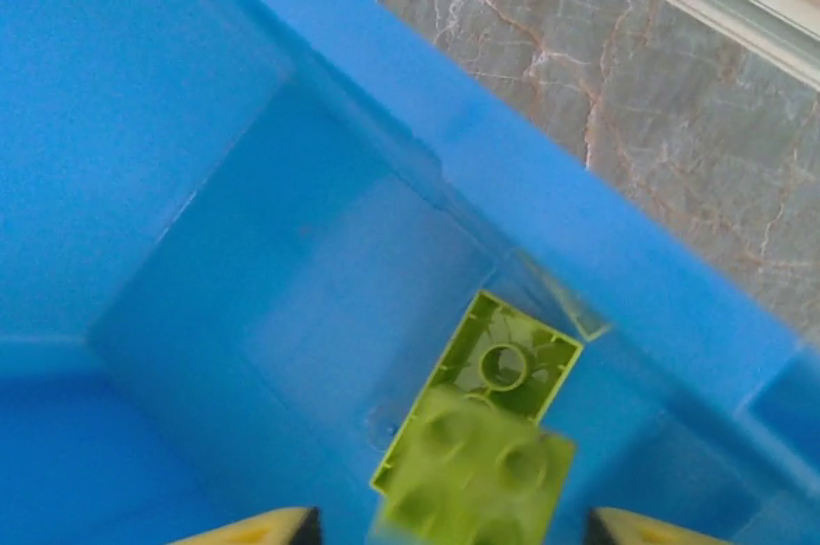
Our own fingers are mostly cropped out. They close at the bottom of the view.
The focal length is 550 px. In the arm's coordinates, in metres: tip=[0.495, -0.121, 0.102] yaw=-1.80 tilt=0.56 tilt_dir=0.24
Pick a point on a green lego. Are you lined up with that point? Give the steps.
Green lego: pixel (506, 360)
Going straight down, the gripper lands at: (522, 452)
Offset right in the image ≈ 0.000 m
Offset up in the image ≈ 0.029 m
Image right, in the arm's axes = (cos(yaw), sin(yaw)) = (cos(-1.80), sin(-1.80)) = (-0.227, -0.974)
Image up, in the arm's axes = (-sin(yaw), cos(yaw)) = (0.974, -0.227)
Move = offset right · image right + offset up · image up = 0.000 · (-0.227, -0.974) + 0.029 · (0.974, -0.227) = (0.028, -0.007) m
Target = tip + move = (0.495, -0.121) + (0.028, -0.007) = (0.523, -0.128) m
Distance to move = √(0.028² + (-0.007)²) = 0.029 m
Lined up (within 0.02 m)? 0.029 ≥ 0.02, so no
